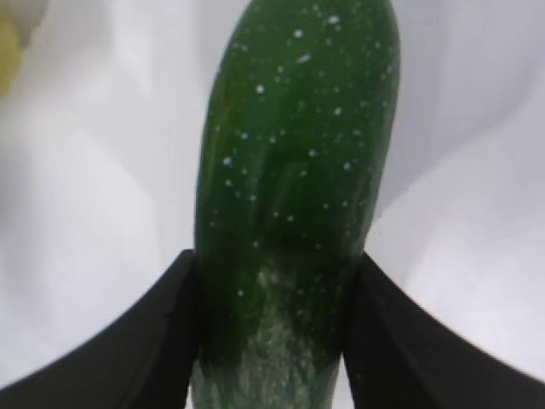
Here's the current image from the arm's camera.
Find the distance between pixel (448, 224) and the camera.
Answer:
around 0.133m
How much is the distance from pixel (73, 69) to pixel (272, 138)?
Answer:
around 0.071m
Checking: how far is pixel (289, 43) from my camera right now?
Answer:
around 0.080m
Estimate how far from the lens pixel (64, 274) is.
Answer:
around 0.157m
